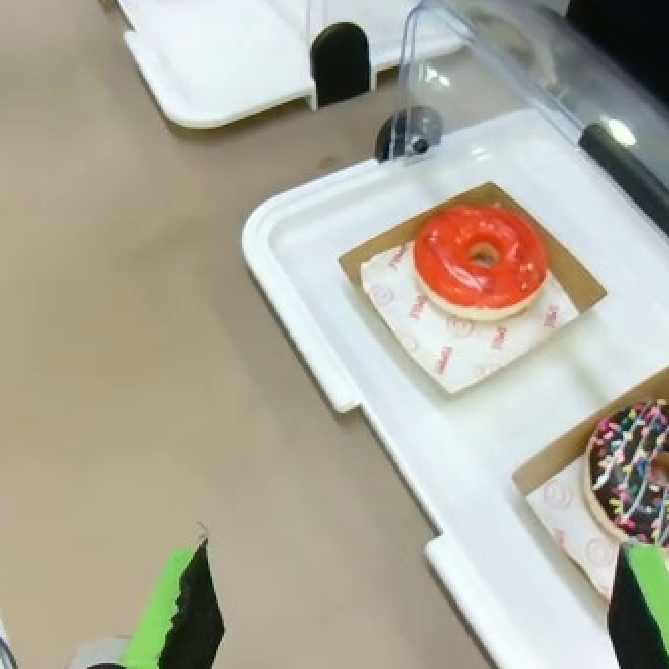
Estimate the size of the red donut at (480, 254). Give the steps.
Real size: about 9.2 cm
Edge pixels: (414, 262), (547, 262)
Apparent size = 547 - 414 = 133 px
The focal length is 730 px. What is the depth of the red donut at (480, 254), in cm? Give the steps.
Distance = focal length * real size / apparent size = 730 * 9.2 / 133 = 50.5 cm
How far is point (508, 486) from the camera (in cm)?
44.5
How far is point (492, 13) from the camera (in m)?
0.414
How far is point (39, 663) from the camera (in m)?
0.376
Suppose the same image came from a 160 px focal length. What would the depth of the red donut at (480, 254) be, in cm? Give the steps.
Distance = focal length * real size / apparent size = 160 * 9.2 / 133 = 11.1 cm
